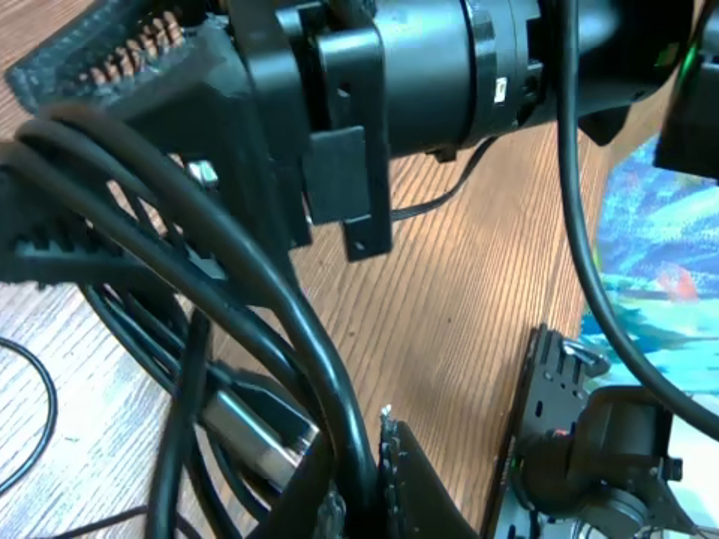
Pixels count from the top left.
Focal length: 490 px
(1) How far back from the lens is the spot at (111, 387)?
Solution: 0.344 m.
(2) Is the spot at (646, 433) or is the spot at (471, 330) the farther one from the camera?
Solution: The spot at (471, 330).
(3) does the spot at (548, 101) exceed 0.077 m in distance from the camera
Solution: Yes.
